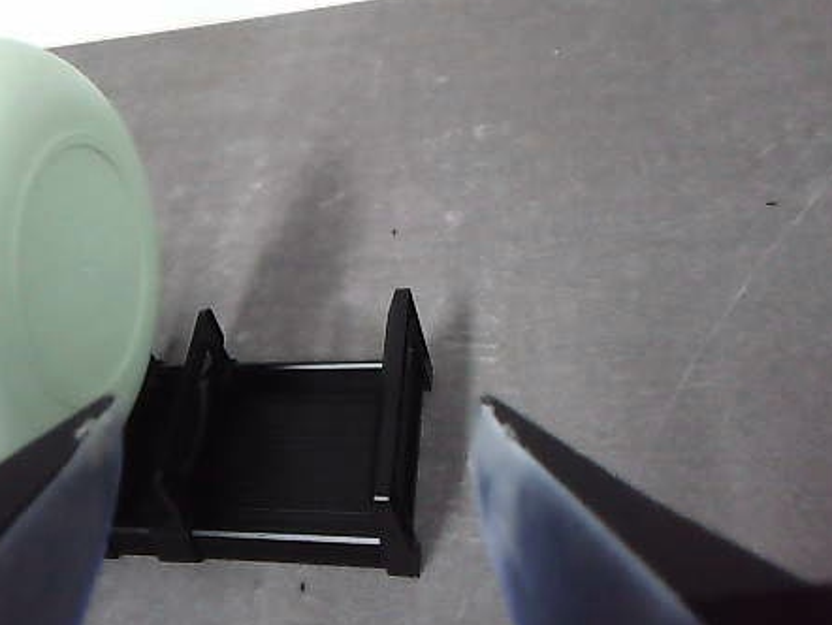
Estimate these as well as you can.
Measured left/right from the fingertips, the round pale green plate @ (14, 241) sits 4.2 in left.
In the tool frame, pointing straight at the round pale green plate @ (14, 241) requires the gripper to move down.
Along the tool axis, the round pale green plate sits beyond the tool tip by 7.3 in.
